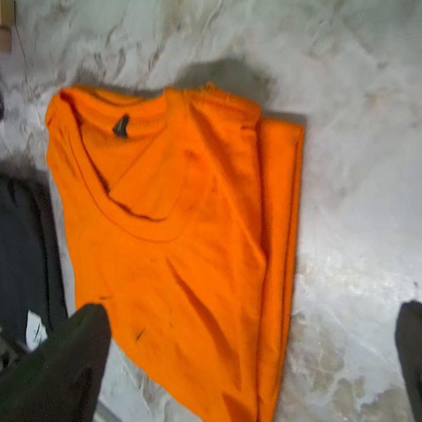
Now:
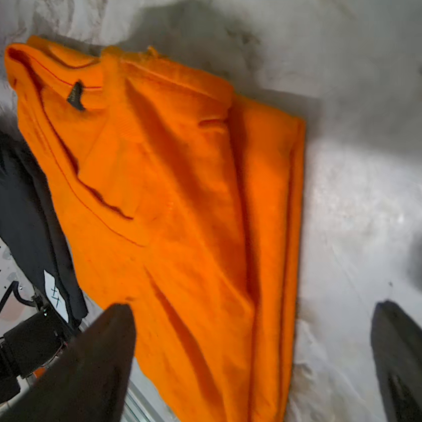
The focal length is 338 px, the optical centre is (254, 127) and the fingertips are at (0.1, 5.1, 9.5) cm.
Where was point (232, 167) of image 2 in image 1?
[257, 159]
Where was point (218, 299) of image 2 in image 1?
[240, 260]
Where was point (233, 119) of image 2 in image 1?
[258, 128]
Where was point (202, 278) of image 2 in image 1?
[225, 250]
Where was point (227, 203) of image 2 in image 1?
[253, 182]
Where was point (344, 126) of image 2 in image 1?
[326, 128]
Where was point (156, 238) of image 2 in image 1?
[189, 224]
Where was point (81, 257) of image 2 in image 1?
[91, 275]
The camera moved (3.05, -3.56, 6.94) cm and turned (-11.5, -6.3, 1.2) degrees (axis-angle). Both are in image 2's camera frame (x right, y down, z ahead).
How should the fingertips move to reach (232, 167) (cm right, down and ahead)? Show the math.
In image 1: (257, 159)
Lens distortion: small
With the camera's turn undone = (257, 159) rotated by (11.5, 6.3, -1.2) degrees = (294, 90)
Parallax in y = 90 - 167 = -77 px
Pixels from centre = 90 - 127 = -37 px
Depth = (focal length · move down - pixels from centre · move ahead) / parallax = (338 · (-3.56) - (-37) · 6.94) / (-77) = (-1203.28 - (-256.78)) / (-77) = -946.5 / (-77) = 12.3 cm
Right of the camera = (x - centre x) · depth / focal length = (232 - 254) · 12.3 / 338 = -0.8 cm
Down from the camera = (y - centre y) · depth / focal length = (167 - 127) · 12.3 / 338 = 1.5 cm
From the fingertips = (right, down, depth) - fingertips = (-0.8, 1.5, 12.3) - (0.1, 5.1, 9.5) = (-0.9, -3.6, 2.8) cm
Would the fingertips close on that exact spot? no
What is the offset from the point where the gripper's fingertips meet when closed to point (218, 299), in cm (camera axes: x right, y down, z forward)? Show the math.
In image 1: (240, 260)
Lens distortion: small
With the camera's turn undone = (240, 260) rotated by (11.5, 6.3, -1.2) degrees = (279, 186)
Parallax in y = 186 - 299 = -113 px
Pixels from centre = 186 - 127 = 59 px
Depth = (focal length · move down - pixels from centre · move ahead) / parallax = (338 · (-3.56) - 59 · 6.94) / (-113) = (-1203.28 - 409.46) / (-113) = -1612.74 / (-113) = 14.3 cm
Right of the camera ≈ -1.5 cm
Down from the camera ≈ 6.8 cm
From the fingertips = (right, down, depth) - fingertips = (-1.5, 6.8, 14.3) - (0.1, 5.1, 9.5) = (-1.6, 1.7, 4.8) cm
Would the fingertips close on that exact spot? no
